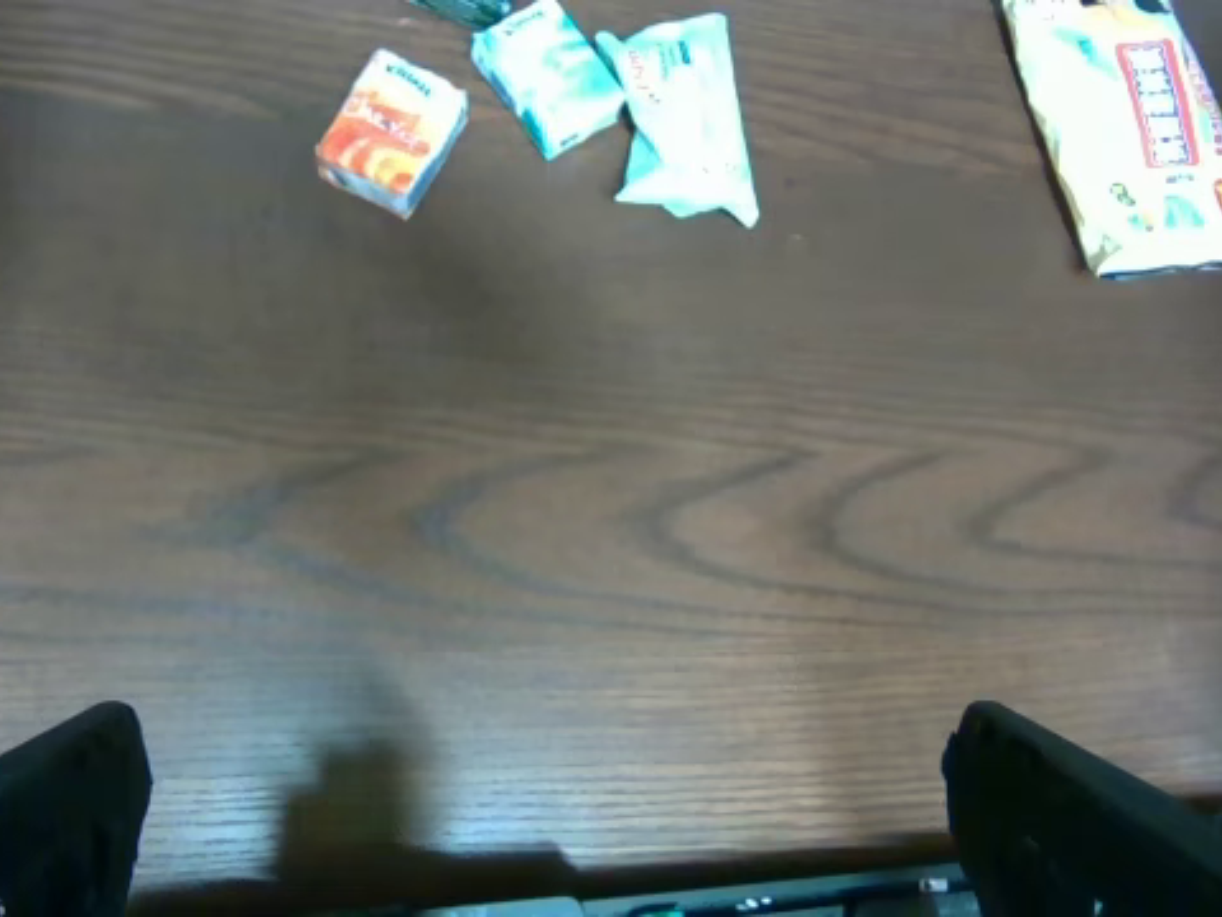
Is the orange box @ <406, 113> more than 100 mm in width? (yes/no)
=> No.
